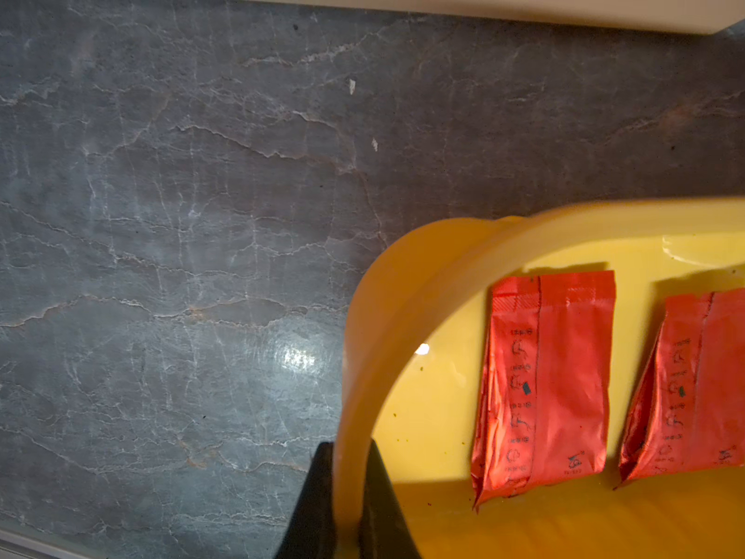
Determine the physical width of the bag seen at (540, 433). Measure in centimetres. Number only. 5.5
